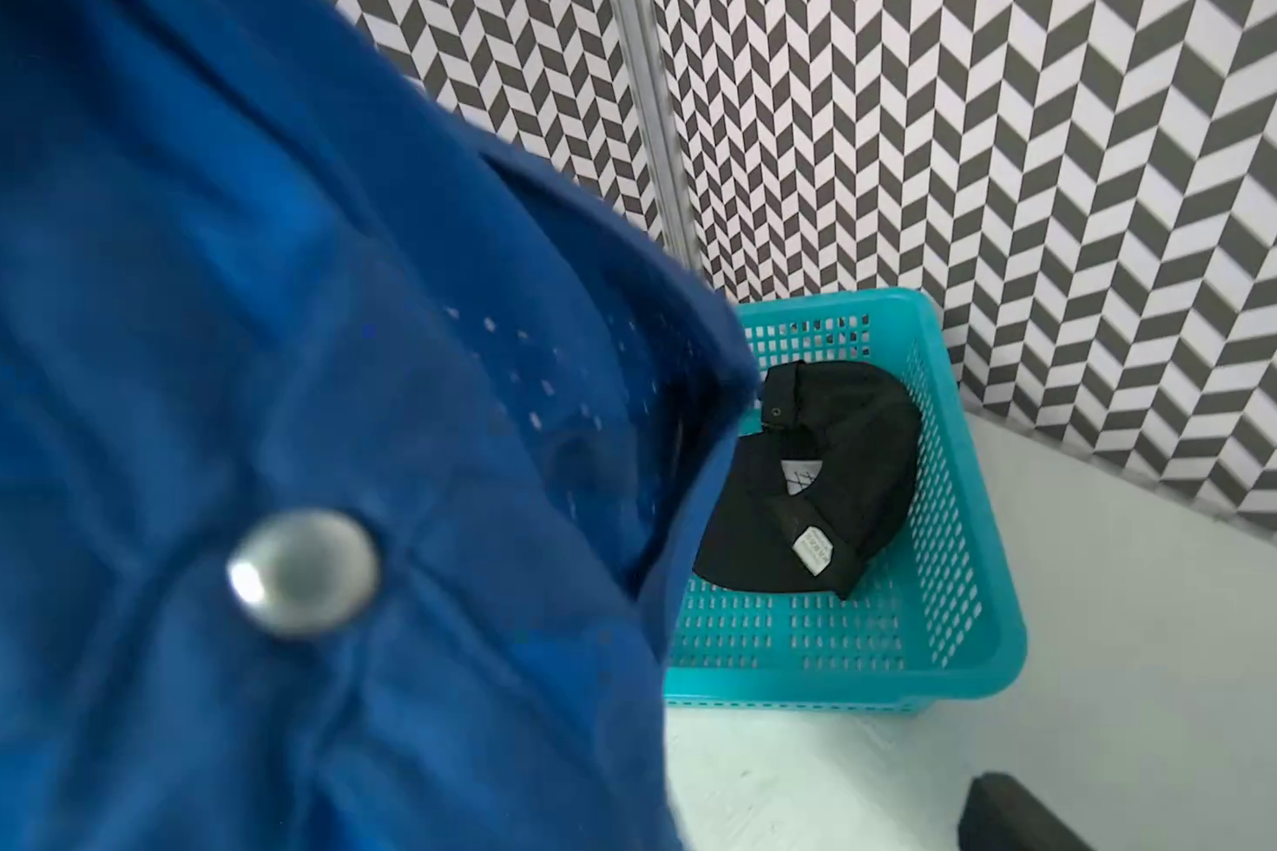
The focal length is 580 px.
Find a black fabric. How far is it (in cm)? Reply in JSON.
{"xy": [837, 411], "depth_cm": 48.2}
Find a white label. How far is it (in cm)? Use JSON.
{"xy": [813, 548], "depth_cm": 43.8}
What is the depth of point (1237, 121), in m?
0.308
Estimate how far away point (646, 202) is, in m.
0.729
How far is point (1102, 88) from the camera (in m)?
0.346
